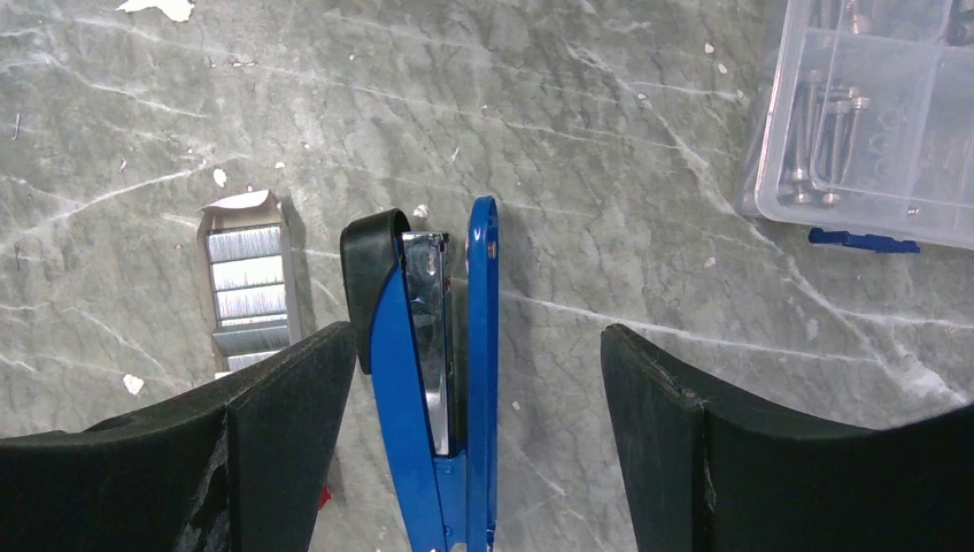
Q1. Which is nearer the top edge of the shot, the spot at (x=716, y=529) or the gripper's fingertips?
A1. The gripper's fingertips.

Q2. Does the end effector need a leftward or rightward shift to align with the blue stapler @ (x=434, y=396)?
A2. Left.

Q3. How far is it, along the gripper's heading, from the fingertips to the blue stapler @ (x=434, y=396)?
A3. Around 11mm.

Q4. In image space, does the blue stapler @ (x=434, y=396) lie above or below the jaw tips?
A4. Below.

